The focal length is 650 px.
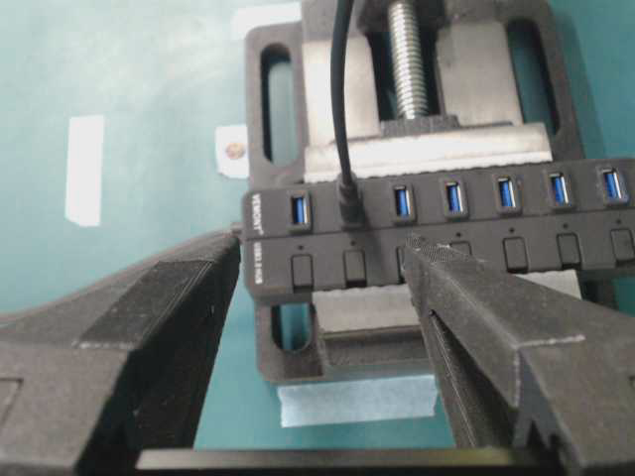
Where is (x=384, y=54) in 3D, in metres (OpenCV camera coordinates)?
(0.036, -0.099, 0.330)

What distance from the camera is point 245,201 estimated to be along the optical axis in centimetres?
26.2

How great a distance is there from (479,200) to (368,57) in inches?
3.91

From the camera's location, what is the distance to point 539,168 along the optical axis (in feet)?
0.85

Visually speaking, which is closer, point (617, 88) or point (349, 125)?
point (349, 125)

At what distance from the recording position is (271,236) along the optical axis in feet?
0.84

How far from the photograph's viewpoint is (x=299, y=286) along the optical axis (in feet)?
0.82

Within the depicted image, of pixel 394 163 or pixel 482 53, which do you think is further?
pixel 482 53

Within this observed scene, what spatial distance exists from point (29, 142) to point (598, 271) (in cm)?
28.7

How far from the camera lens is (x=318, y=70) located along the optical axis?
1.016ft

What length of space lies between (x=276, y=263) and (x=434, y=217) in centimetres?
6.5

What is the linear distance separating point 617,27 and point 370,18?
0.443 feet

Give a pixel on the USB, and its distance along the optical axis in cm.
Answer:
[347,212], 24.6 cm

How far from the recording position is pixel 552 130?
32.3 centimetres

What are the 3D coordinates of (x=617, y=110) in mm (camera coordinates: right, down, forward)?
(153, -68, 323)

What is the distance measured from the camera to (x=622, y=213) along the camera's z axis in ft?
0.82

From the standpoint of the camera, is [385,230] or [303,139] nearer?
[385,230]

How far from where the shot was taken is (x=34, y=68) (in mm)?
358
